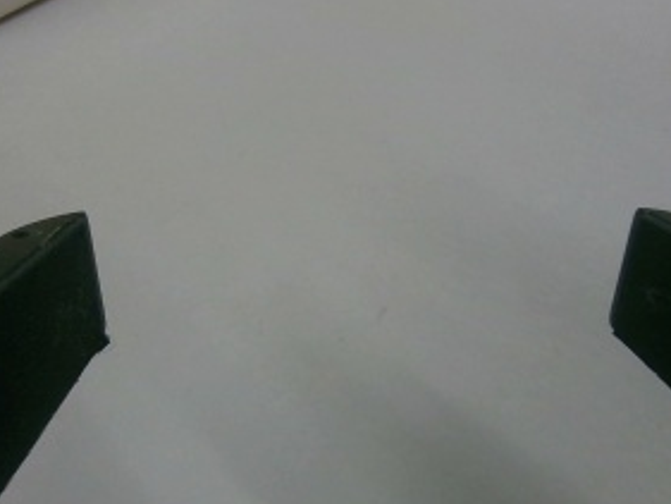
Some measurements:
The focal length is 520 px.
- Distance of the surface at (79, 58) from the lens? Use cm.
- 30.3 cm
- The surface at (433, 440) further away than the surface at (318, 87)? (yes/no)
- No
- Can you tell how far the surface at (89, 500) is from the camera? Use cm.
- 13.8 cm
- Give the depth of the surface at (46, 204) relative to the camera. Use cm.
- 21.9 cm
